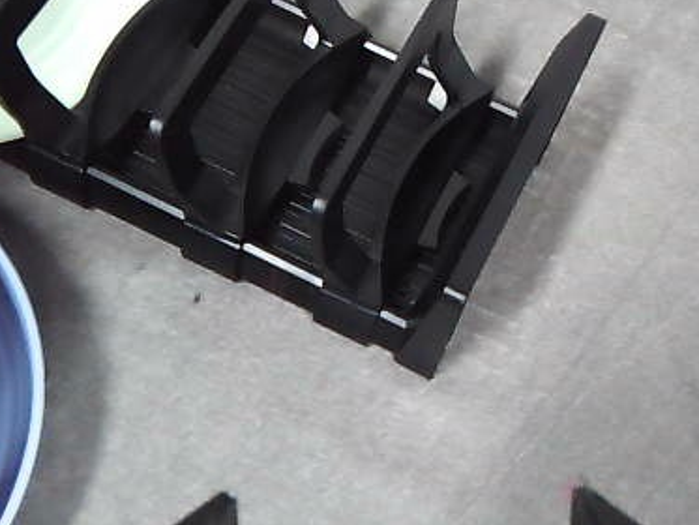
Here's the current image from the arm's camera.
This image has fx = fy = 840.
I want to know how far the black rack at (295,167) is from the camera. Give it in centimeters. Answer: 33.4
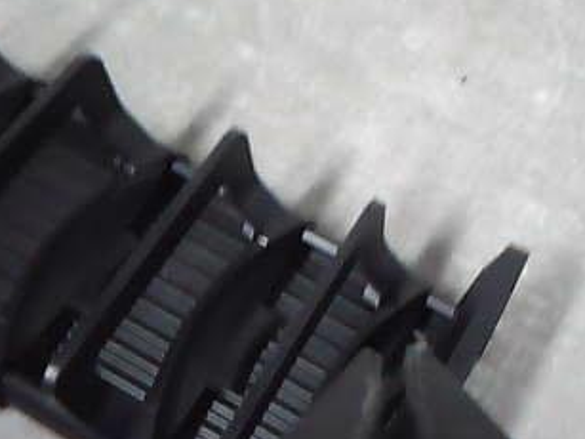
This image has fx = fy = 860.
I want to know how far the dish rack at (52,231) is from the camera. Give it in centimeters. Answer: 33.0
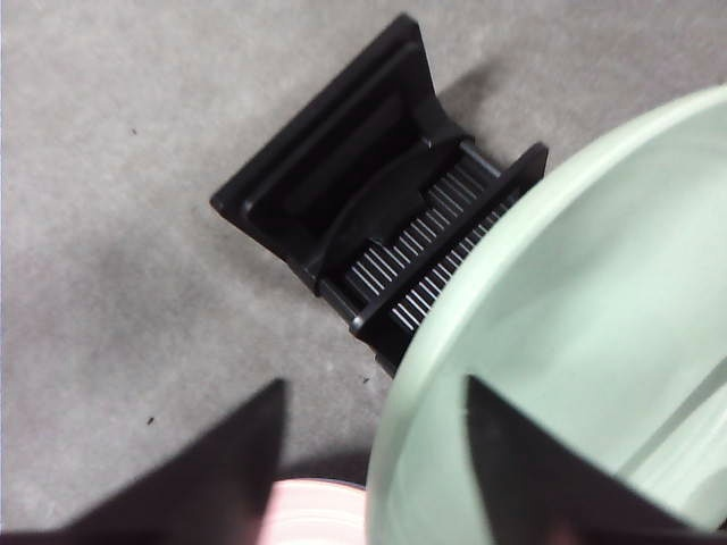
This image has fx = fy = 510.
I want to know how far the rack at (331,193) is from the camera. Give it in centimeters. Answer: 24.3
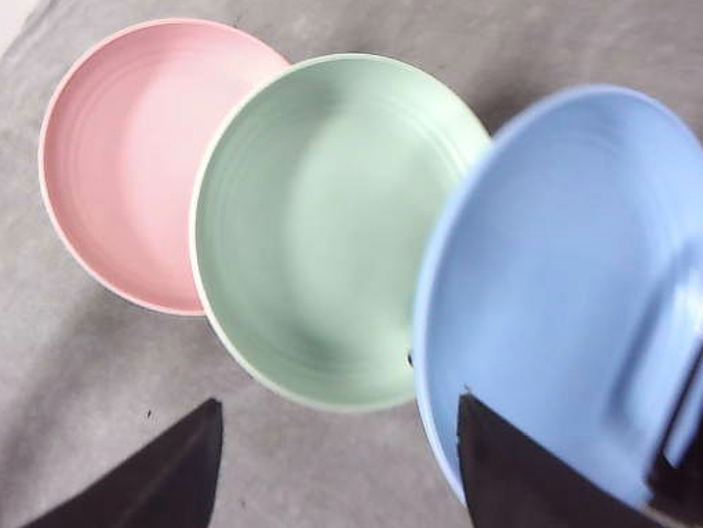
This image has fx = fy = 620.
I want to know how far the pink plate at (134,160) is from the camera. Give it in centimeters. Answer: 43.1
